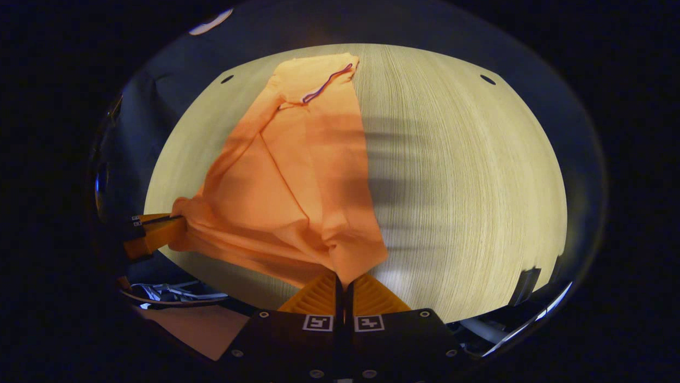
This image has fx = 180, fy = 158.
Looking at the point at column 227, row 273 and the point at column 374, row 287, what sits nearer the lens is the point at column 374, row 287.
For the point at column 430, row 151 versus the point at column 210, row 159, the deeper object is the point at column 210, row 159.
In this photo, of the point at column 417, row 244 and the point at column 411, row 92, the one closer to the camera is the point at column 417, row 244.
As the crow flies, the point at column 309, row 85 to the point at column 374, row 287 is 33.1 cm.
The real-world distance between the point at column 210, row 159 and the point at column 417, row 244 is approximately 34.8 cm.
